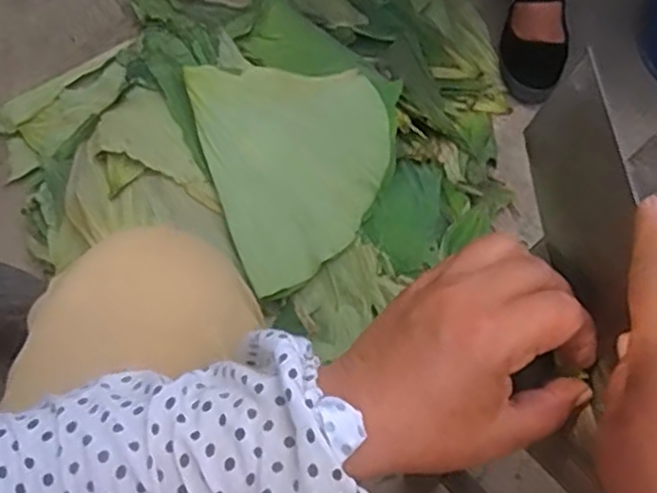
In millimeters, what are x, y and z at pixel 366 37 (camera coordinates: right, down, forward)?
(56, -304, 1069)

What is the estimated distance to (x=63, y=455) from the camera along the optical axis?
325mm

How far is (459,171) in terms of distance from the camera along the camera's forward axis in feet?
3.230

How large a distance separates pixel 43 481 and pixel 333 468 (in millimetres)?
127

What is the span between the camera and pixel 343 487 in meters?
0.316

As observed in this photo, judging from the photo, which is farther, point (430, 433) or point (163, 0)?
point (163, 0)

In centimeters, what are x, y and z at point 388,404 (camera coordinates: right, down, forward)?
(2.7, 7.0, 32.5)

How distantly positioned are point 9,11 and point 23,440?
95.6 centimetres

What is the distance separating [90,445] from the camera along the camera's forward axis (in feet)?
1.074

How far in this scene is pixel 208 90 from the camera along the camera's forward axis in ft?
2.942

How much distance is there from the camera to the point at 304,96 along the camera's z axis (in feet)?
3.078

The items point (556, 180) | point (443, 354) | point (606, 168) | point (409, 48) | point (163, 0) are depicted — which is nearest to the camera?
point (443, 354)

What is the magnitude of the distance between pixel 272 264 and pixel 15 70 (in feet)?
1.873

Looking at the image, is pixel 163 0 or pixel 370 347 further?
pixel 163 0

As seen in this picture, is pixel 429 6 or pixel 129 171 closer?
pixel 129 171

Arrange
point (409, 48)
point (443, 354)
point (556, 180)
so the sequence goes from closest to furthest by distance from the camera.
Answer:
point (443, 354) < point (556, 180) < point (409, 48)

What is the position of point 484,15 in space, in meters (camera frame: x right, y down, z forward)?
(0.240, -0.354, 1.128)

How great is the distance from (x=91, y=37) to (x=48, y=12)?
0.232 feet

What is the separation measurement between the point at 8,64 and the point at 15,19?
0.070 m

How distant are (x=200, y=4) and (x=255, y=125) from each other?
14.60 inches

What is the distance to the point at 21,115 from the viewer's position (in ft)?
3.625

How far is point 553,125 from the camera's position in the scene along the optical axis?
0.415 meters

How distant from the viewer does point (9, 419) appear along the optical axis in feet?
1.121
